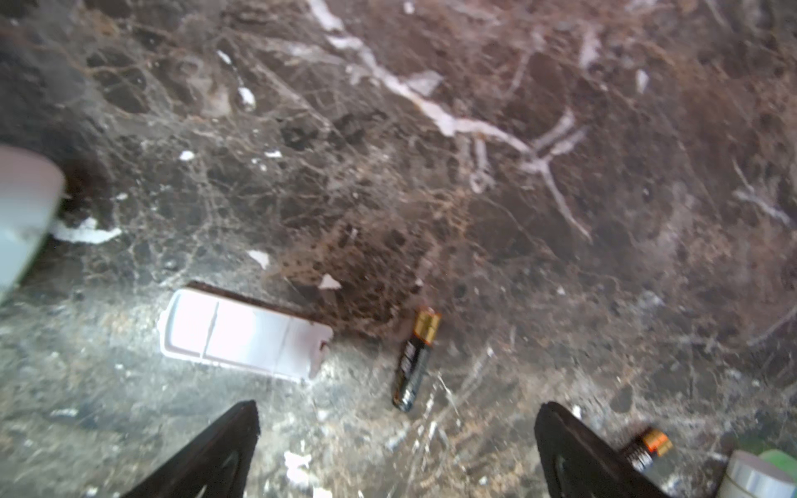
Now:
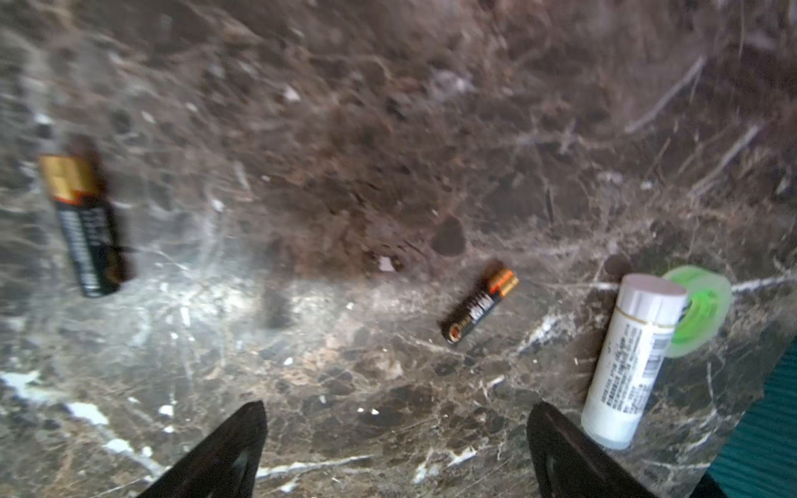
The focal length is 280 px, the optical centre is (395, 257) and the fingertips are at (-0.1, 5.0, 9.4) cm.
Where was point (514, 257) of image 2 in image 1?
[661, 421]
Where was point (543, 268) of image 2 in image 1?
[677, 434]
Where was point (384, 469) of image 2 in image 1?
out of view
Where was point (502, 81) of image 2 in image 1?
[680, 302]
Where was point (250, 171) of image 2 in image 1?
[518, 332]
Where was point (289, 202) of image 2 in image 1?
[533, 357]
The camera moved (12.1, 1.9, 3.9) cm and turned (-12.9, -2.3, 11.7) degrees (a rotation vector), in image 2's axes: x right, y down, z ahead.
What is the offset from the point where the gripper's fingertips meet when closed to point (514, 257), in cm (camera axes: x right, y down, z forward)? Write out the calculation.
Same point in image 1: (661, 421)
Lens distortion: small
Corrected for the turn = (661, 421) rotated by (12.9, 2.3, -11.7) degrees = (682, 296)
Disparity in x = 682 - 514 = 168 px
Pixels from centre = 682 - 395 = 287 px
Depth = (focal length · move right - pixels from centre · move ahead) / disparity = (280 · 12.1 - 287 · 3.9) / 168 = (3388 - 1119.3) / 168 = 2268.7 / 168 = 13.5 cm
Right of the camera = (x - centre x) · depth / focal length = (514 - 395) · 13.5 / 280 = 5.7 cm
Down from the camera = (y - centre y) · depth / focal length = (257 - 257) · 13.5 / 280 = 0.0 cm
From the fingertips = (right, down, depth) - fingertips = (5.7, 0.0, 13.5) - (-0.1, 5.0, 9.4) = (5.8, -5.0, 4.1) cm
Between the fingers? no
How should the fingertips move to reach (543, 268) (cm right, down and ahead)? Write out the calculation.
Same point in image 1: (677, 434)
Lens distortion: small
Corrected for the turn = (677, 434) rotated by (12.9, 2.3, -11.7) degrees = (697, 305)
Disparity in x = 697 - 543 = 154 px
Pixels from centre = 697 - 395 = 302 px
Depth = (focal length · move right - pixels from centre · move ahead) / disparity = (280 · 12.1 - 302 · 3.9) / 154 = (3388 - 1177.8) / 154 = 2210.2 / 154 = 14.4 cm
Right of the camera = (x - centre x) · depth / focal length = (543 - 395) · 14.4 / 280 = 7.6 cm
Down from the camera = (y - centre y) · depth / focal length = (268 - 257) · 14.4 / 280 = 0.6 cm
From the fingertips = (right, down, depth) - fingertips = (7.6, 0.6, 14.4) - (-0.1, 5.0, 9.4) = (7.7, -4.4, 5.0) cm
Between the fingers? no
